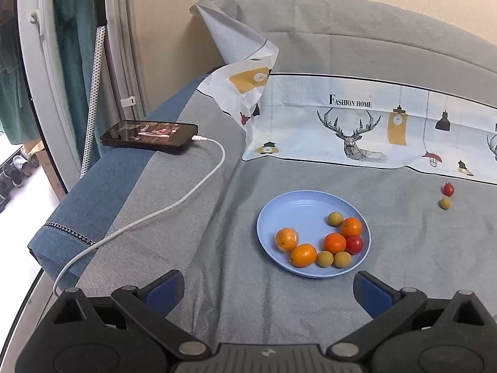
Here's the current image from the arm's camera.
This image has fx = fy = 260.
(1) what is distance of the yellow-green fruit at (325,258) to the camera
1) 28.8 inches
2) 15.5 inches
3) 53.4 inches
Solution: 2) 15.5 inches
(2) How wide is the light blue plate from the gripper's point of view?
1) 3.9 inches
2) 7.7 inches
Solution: 2) 7.7 inches
